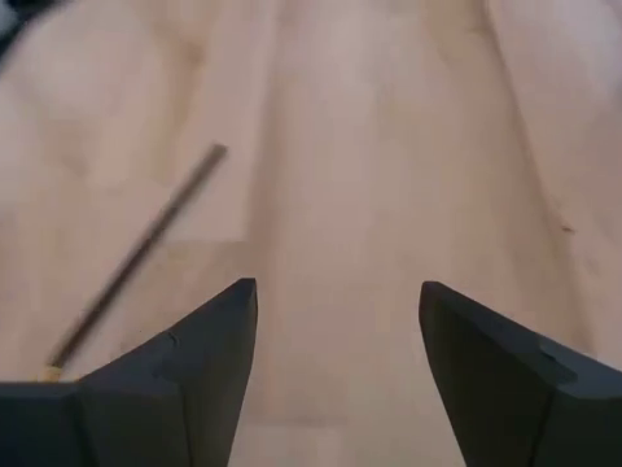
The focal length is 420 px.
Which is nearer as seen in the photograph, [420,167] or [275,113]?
[420,167]

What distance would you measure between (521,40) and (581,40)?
0.033m

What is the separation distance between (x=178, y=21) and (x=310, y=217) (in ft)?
0.661

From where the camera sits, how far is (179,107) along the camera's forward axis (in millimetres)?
250

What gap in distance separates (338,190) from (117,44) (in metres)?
0.206

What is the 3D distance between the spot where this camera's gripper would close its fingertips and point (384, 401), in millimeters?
63

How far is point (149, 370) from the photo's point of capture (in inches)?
2.39

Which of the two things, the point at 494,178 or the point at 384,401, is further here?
the point at 494,178

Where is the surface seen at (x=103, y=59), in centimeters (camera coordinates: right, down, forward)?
(-14.3, -12.0, 28.5)

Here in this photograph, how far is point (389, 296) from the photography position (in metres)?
0.175

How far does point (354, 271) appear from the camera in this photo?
0.598 ft

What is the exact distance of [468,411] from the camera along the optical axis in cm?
8.2

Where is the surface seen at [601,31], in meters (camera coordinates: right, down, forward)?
(0.174, -0.120, 0.251)

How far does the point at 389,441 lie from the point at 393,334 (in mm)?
39

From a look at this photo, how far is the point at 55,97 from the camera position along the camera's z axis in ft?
0.878

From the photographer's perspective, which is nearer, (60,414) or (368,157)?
(60,414)

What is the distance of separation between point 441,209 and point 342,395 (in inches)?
3.72

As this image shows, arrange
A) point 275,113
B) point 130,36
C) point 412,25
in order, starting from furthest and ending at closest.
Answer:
point 130,36 > point 412,25 > point 275,113

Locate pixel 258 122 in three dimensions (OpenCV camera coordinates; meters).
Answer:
(-0.030, -0.062, 0.237)

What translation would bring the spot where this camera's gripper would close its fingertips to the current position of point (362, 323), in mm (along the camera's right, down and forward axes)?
(12, 17, 60)

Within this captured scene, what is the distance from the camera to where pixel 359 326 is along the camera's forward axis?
16.9cm

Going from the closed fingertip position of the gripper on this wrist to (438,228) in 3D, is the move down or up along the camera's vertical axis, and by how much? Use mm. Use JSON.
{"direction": "up", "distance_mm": 21}

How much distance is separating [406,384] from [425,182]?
0.096 m

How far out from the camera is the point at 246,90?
253 millimetres

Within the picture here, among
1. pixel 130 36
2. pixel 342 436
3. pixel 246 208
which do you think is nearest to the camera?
pixel 342 436

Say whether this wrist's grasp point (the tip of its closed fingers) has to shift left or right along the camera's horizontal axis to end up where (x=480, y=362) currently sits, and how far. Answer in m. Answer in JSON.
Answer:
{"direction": "right", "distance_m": 0.023}

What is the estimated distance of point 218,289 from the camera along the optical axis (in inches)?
7.21
